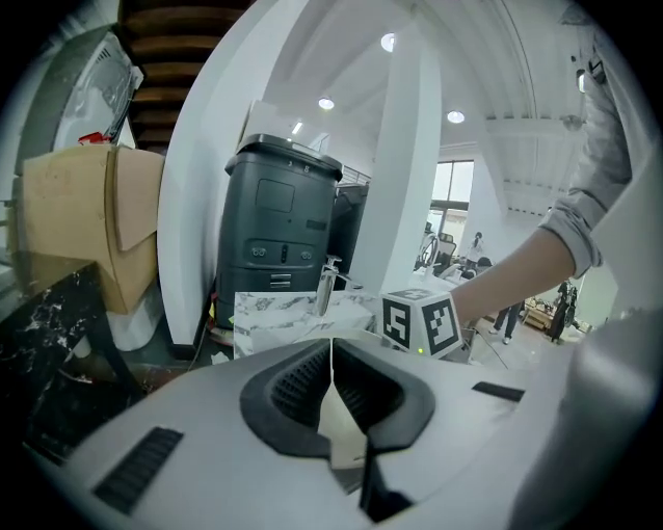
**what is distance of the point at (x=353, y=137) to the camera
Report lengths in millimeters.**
Roughly 4709 millimeters.

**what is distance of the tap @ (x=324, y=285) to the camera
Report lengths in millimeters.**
Roughly 419 millimeters.

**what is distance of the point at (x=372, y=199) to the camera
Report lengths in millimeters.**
Roughly 759 millimeters.

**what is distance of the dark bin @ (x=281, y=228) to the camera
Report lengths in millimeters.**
Roughly 689 millimeters.

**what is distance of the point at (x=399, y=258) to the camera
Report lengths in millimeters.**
Roughly 680 millimeters.

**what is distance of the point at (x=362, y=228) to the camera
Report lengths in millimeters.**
Roughly 823 millimeters.

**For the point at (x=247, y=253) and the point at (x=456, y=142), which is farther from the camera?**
The point at (x=456, y=142).

